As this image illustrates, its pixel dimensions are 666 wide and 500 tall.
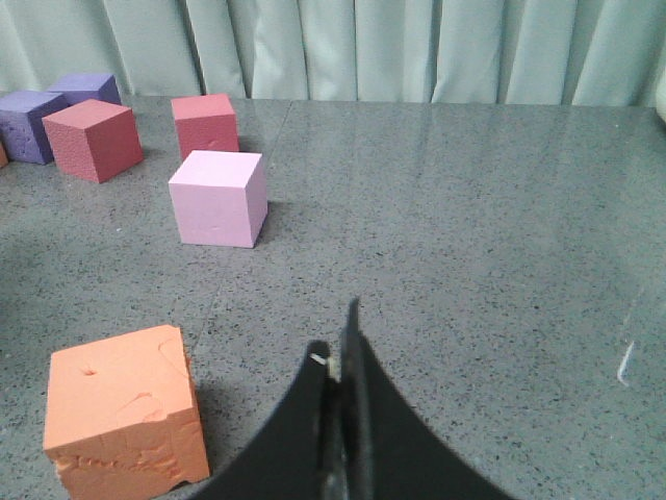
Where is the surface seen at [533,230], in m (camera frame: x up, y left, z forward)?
(0.006, -0.180, 0.456)

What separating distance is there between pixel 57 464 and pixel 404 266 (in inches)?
10.70

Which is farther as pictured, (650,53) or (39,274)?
(650,53)

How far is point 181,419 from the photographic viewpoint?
0.238 meters

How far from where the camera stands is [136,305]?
14.88 inches

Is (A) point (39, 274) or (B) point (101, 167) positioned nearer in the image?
(A) point (39, 274)

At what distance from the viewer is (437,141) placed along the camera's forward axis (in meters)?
0.611

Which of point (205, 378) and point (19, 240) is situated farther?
point (19, 240)

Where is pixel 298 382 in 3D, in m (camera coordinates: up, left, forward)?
(-0.026, 0.006, 0.092)

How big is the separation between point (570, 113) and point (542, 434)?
51.6 cm

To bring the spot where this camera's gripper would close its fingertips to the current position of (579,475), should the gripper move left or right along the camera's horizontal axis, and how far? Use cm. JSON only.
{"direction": "right", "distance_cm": 12.8}

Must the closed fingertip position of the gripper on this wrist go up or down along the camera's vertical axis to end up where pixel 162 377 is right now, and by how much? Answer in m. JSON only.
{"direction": "down", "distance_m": 0.036}

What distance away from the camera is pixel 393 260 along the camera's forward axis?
0.420 m

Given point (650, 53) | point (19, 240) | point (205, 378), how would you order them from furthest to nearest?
point (650, 53), point (19, 240), point (205, 378)

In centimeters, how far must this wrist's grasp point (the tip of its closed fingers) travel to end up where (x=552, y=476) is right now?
21.2

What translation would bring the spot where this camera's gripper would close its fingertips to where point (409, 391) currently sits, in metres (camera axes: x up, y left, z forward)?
(-0.062, -0.046, 0.198)

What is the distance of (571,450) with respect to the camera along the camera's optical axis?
282 millimetres

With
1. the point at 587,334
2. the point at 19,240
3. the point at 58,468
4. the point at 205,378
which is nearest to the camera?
the point at 58,468

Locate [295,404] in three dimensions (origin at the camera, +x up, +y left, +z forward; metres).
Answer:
(-0.028, 0.006, 0.086)

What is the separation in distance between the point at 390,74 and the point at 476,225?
1.058 feet

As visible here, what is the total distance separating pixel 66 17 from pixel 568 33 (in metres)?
0.656

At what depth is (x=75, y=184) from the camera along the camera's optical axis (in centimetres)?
52.6

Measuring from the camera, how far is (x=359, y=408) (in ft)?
0.275

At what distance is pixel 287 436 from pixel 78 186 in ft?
1.692

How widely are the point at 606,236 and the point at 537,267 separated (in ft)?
0.274

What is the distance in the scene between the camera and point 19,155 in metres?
0.561

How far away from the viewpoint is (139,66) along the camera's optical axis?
71.3cm
